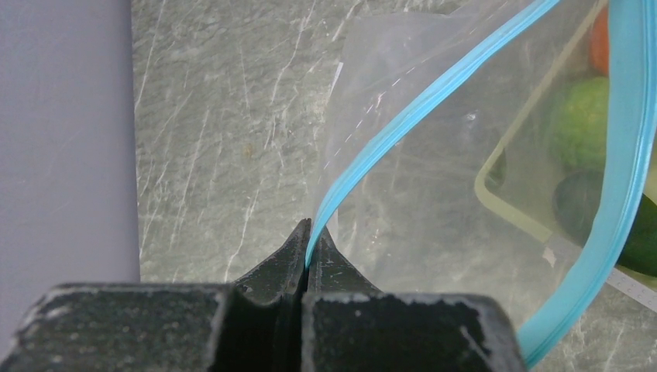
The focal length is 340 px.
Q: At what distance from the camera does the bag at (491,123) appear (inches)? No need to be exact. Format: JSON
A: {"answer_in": 13}
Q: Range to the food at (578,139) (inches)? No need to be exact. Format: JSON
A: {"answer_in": 10}
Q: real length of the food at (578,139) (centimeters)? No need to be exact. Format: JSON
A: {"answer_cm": 7}
